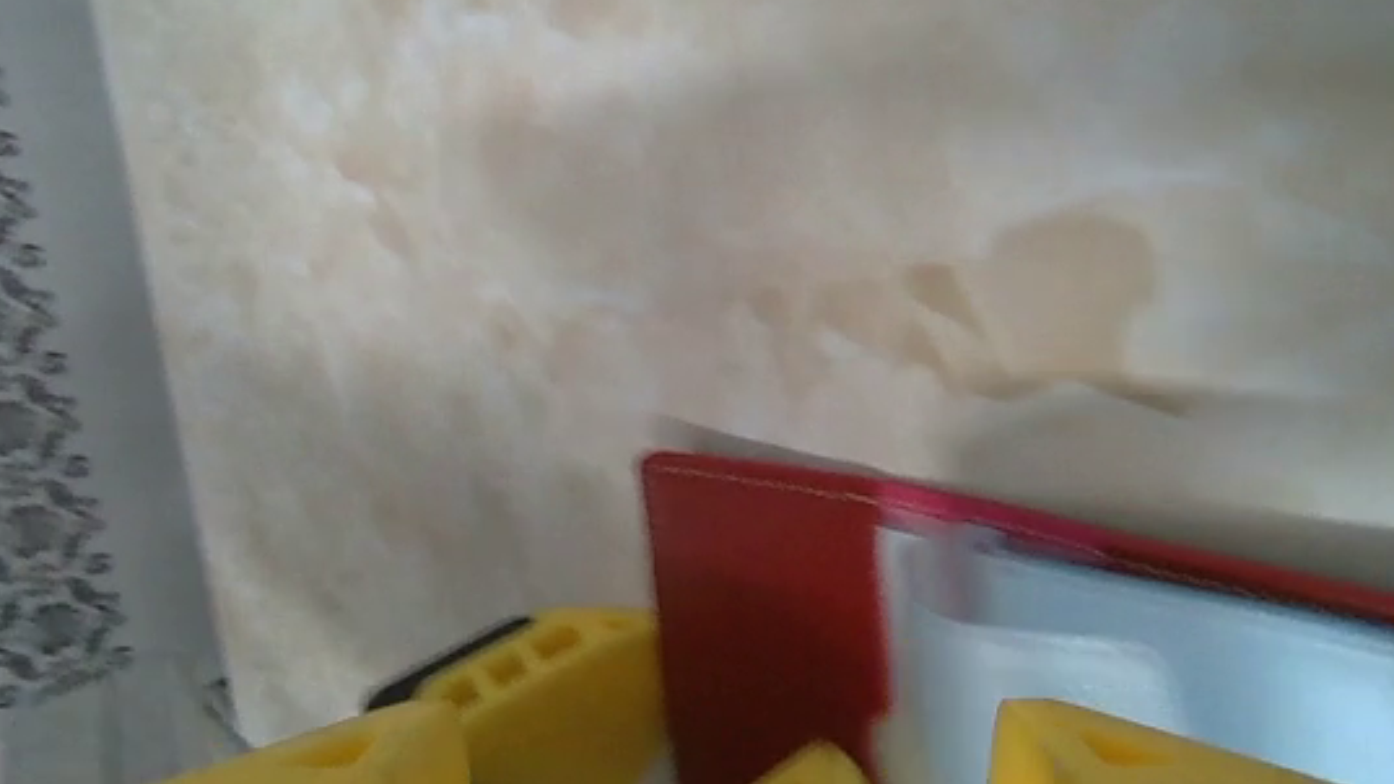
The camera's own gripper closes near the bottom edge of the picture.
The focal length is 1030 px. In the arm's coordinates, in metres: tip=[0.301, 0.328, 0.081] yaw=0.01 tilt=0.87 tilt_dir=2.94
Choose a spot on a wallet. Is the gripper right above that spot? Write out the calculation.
Wallet: pixel (761, 613)
Going straight down, the gripper lands at: (1123, 525)
Gap right in the picture ~ -0.067 m
Gap up in the picture ~ -0.041 m
Picture right, in the arm's axes = (cos(yaw), sin(yaw)) = (cos(0.01), sin(0.01)) = (1.000, 0.010)
Picture up, in the arm's axes = (-sin(yaw), cos(yaw)) = (-0.010, 1.000)
Move = gap right * picture right + gap up * picture up = -0.067 * (1.000, 0.010) + (-0.041) * (-0.010, 1.000) = (-0.067, -0.042) m
Target = tip + move = (0.301, 0.328) + (-0.067, -0.042) = (0.234, 0.286) m
Distance to move = sqrt((-0.067)**2 + (-0.042)**2) = 0.079 m
Lined up (within 0.02 m)? 0.079 >= 0.02, so no
